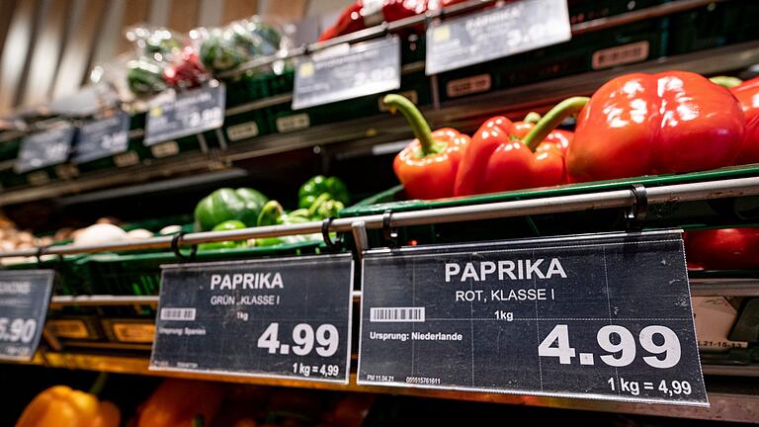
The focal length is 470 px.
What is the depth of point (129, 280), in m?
0.42
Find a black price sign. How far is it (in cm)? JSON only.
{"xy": [536, 317], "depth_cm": 25.7}
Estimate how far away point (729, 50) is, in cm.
40.1
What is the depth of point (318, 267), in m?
0.31
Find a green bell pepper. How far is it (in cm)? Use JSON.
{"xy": [229, 208], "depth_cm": 52.6}
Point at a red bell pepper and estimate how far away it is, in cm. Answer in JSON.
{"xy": [655, 127], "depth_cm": 29.7}
